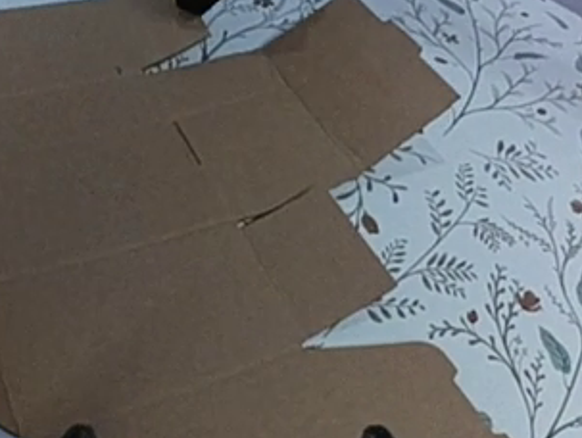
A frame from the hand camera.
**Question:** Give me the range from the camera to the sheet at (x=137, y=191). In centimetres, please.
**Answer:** The depth is 26.6 cm.

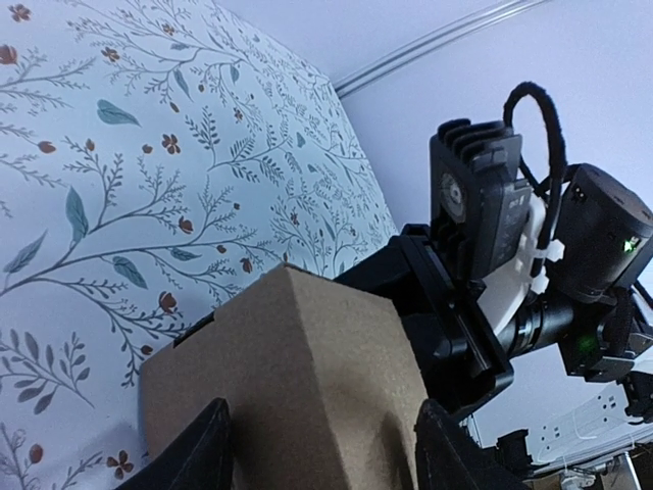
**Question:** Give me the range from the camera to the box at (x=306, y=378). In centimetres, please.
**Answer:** The depth is 8.8 cm.

